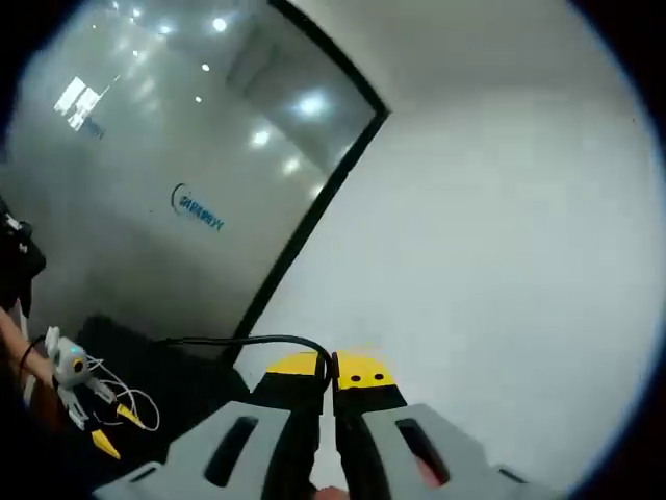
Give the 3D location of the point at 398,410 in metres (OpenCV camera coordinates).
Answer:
(0.021, 0.052, 0.054)

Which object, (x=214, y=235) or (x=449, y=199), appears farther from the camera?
(x=214, y=235)

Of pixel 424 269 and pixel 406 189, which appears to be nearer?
pixel 424 269

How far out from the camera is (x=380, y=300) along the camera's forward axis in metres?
0.61

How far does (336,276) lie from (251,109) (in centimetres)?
75.2

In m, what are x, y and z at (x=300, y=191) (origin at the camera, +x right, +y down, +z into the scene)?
(-0.141, -0.260, 0.967)

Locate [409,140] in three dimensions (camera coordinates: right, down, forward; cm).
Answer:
(36.0, -50.1, 88.6)

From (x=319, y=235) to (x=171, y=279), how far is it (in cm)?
66.1

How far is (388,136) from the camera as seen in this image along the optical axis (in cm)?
100.6

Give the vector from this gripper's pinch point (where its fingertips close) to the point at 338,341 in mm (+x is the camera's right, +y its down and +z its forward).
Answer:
(11, 224, 498)

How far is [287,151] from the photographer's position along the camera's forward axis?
88.3 cm

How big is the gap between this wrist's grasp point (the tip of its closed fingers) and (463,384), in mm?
436

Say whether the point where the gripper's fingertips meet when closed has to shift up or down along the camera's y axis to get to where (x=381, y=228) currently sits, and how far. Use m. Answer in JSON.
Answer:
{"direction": "up", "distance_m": 0.124}

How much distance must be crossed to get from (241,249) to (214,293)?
0.743 feet

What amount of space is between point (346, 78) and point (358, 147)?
423 millimetres

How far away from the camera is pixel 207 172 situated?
0.70 meters

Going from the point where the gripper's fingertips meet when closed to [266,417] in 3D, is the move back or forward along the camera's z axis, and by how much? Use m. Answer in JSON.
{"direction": "back", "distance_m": 0.076}

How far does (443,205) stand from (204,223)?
854mm

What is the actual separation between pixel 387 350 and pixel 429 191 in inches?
20.75

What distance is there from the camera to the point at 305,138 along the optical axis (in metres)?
0.92

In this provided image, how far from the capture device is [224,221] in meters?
0.79

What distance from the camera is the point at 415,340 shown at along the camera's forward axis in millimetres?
486

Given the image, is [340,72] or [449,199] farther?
[340,72]

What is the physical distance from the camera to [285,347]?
743 millimetres

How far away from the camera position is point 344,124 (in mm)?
1023
